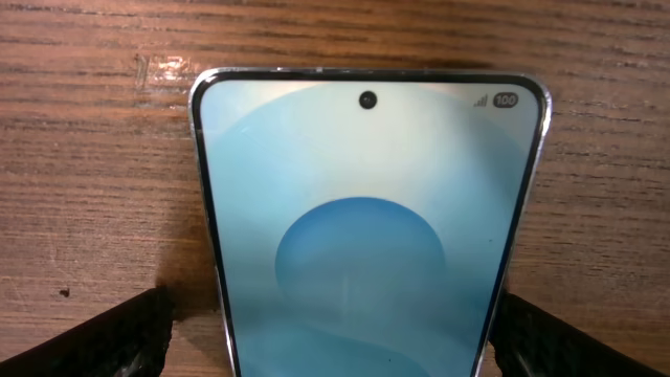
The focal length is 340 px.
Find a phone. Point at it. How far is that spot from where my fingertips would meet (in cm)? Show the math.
Where the fingertips would meet: at (332, 309), depth ~ 9.5 cm
Phone: at (366, 163), depth ~ 7.1 cm
Forward = object depth - fingertip depth = 7.1 - 9.5 = -2.4 cm
Right of the fingertips ~ 0.7 cm
Down from the fingertips ~ -3.9 cm
Distance = sqrt(forward**2 + right**2 + down**2) = sqrt((-2.4)**2 + 0.7**2 + (-3.9)**2) = 4.6 cm
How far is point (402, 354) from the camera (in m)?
0.093
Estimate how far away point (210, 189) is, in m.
0.074
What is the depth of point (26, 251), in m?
0.090
